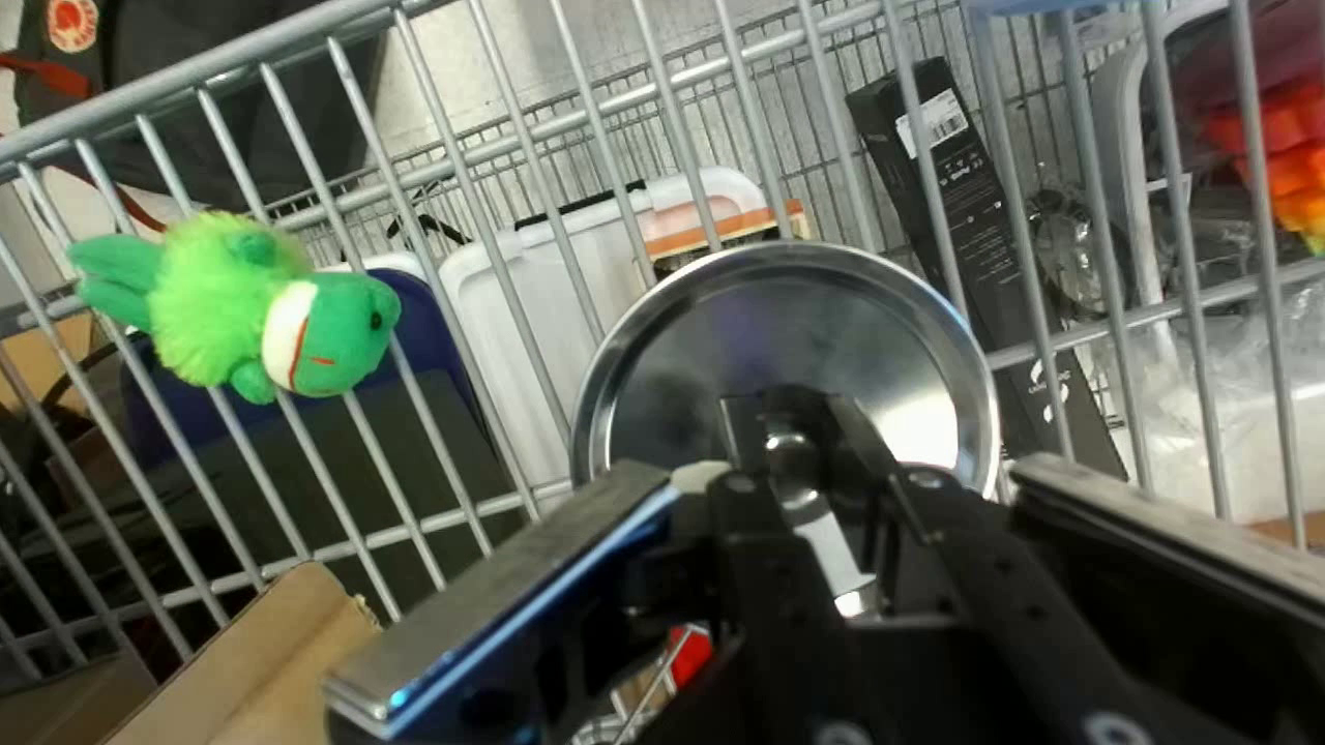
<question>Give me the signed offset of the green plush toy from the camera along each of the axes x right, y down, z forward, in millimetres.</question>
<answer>(-109, -13, 204)</answer>
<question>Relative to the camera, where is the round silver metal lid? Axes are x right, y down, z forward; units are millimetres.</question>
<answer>(31, -16, 188)</answer>
